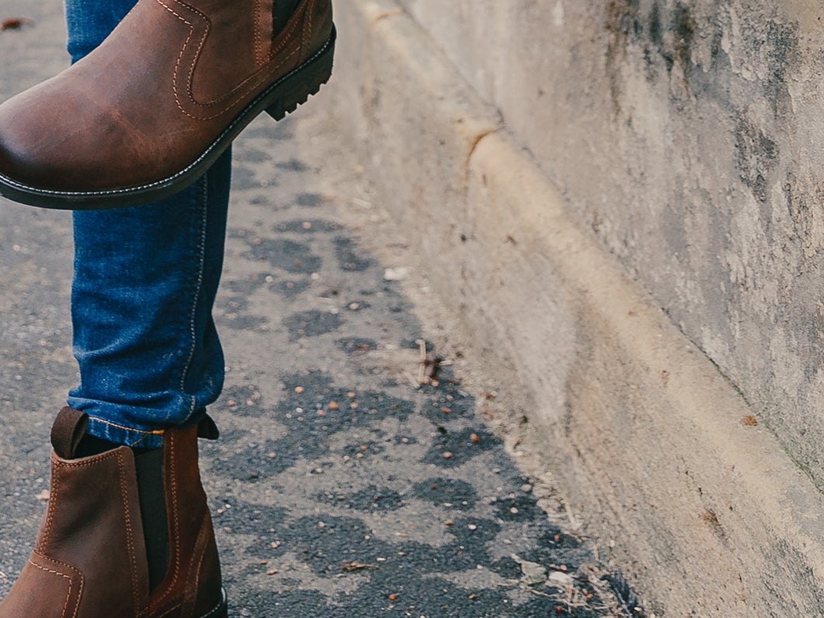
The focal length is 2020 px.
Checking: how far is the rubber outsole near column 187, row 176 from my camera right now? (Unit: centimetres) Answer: 142.8
